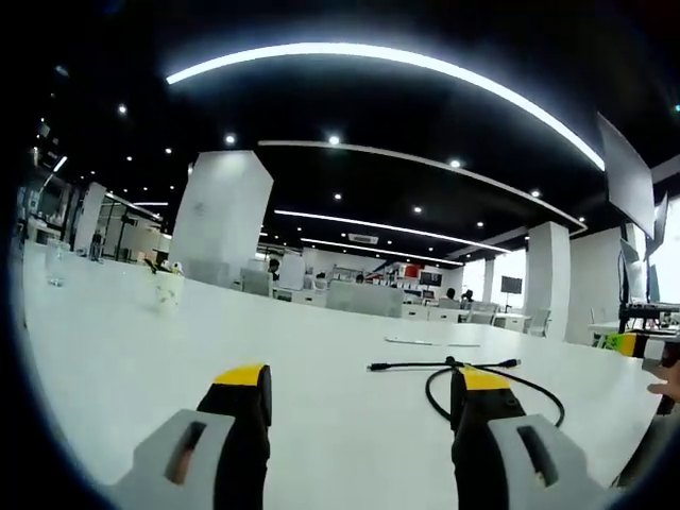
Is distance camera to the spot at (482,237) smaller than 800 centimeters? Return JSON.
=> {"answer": true}
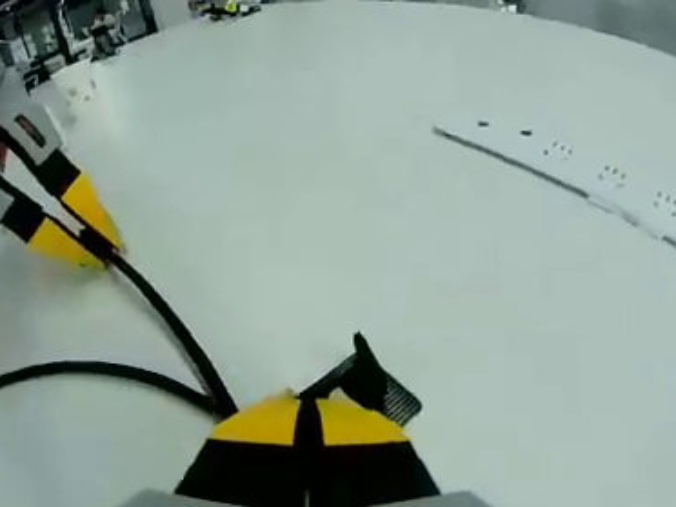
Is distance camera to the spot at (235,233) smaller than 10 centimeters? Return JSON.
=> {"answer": false}
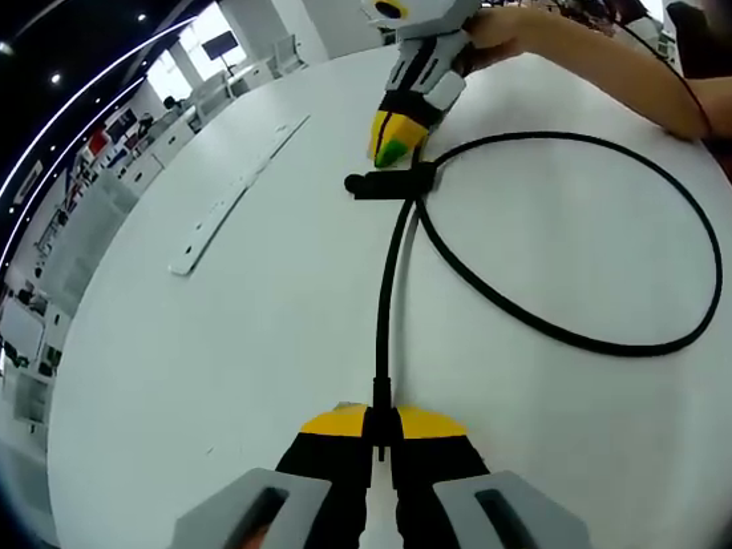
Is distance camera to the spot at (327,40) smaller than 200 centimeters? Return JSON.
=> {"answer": false}
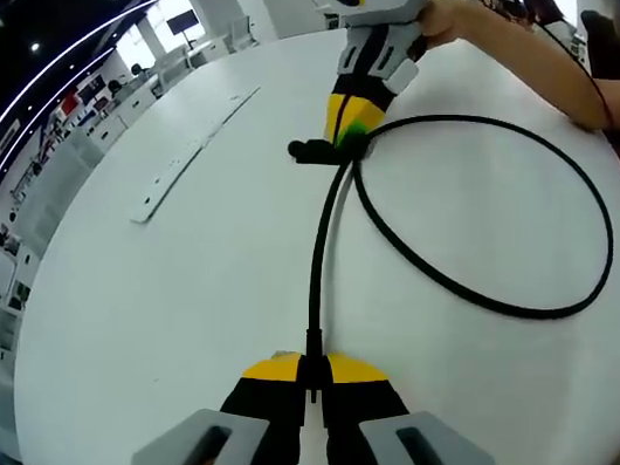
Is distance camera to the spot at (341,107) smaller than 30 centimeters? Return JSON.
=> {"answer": true}
